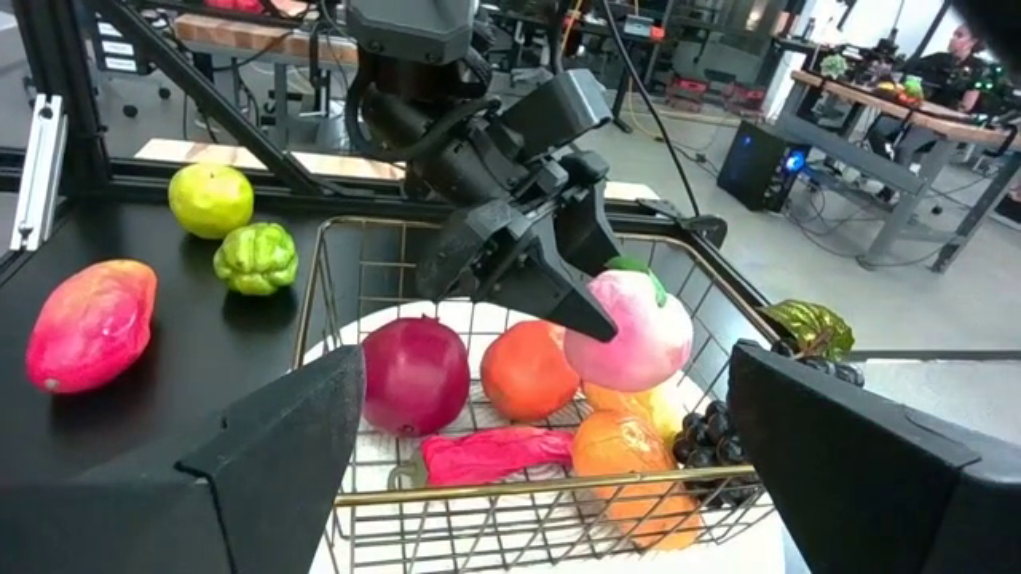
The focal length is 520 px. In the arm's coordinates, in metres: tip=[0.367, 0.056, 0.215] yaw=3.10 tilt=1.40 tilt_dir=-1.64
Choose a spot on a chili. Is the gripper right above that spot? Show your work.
Chili: at (490, 455)
Going straight down, the gripper lands: below the picture
Offset right in the picture: about 0.010 m
Offset up in the picture: about 0.145 m
Picture right, in the arm's axes = (cos(yaw), sin(yaw)) = (cos(3.10), sin(3.10)) = (-0.999, 0.042)
Picture up, in the arm's axes = (-sin(yaw), cos(yaw)) = (-0.042, -0.999)
Move = offset right * picture right + offset up * picture up = 0.010 * (-0.999, 0.042) + 0.145 * (-0.042, -0.999) = (-0.016, -0.144) m
Goal = tip + move = (0.367, 0.056) + (-0.016, -0.144) = (0.351, -0.088) m
Length of the move = sqrt((-0.016)^2 + (-0.144)^2) = 0.145 m
Lined up (within 0.02 m)? 0.145 >= 0.02, so no
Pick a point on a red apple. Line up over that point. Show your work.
Red apple: at (413, 372)
Going straight down, the gripper lands: below the picture
Offset right in the picture: about -0.045 m
Offset up in the picture: about 0.167 m
Picture right, in the arm's axes = (cos(yaw), sin(yaw)) = (cos(3.10), sin(3.10)) = (-0.999, 0.042)
Picture up, in the arm's axes = (-sin(yaw), cos(yaw)) = (-0.042, -0.999)
Move = offset right * picture right + offset up * picture up = -0.045 * (-0.999, 0.042) + 0.167 * (-0.042, -0.999) = (0.038, -0.169) m
Goal = tip + move = (0.367, 0.056) + (0.038, -0.169) = (0.405, -0.113) m
Length of the move = sqrt(0.038^2 + (-0.169)^2) = 0.173 m
Already lined up (within 0.02 m)? 0.173 >= 0.02, so no
